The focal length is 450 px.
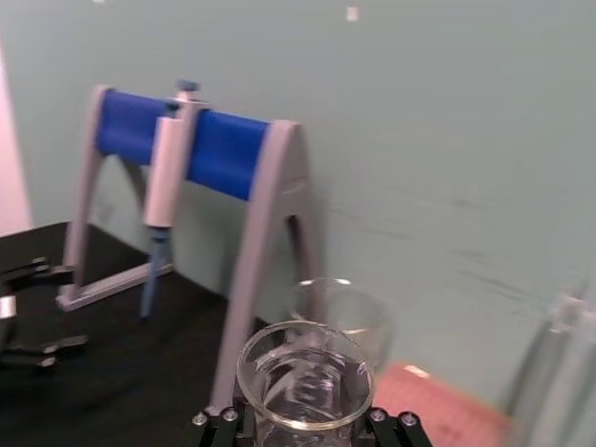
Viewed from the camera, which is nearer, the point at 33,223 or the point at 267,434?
the point at 267,434

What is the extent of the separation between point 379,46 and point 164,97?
321 mm

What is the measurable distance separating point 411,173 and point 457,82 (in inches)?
3.26

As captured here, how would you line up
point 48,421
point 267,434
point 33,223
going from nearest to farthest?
point 267,434 < point 48,421 < point 33,223

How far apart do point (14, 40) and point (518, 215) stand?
3.028ft

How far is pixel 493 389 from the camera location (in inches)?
15.94

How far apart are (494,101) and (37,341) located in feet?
1.72

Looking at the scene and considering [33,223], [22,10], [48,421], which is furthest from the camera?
[33,223]

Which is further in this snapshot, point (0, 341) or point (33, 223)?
point (33, 223)

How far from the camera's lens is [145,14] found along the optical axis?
1.896 ft

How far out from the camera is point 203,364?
1.601 ft

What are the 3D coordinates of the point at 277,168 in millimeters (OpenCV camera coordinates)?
(-17, -44, 362)

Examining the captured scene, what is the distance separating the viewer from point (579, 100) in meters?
0.31

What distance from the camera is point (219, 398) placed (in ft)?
1.34

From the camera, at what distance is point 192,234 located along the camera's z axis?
635 mm

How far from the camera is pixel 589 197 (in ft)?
1.06

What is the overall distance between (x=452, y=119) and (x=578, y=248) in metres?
0.14

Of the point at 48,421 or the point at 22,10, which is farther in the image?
the point at 22,10

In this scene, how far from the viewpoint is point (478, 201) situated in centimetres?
37.4

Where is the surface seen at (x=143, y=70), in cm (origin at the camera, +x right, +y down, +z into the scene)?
(-21.1, -20.9, 61.2)

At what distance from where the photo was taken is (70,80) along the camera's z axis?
0.74 m

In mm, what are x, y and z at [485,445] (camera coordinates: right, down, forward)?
(149, 177, 356)
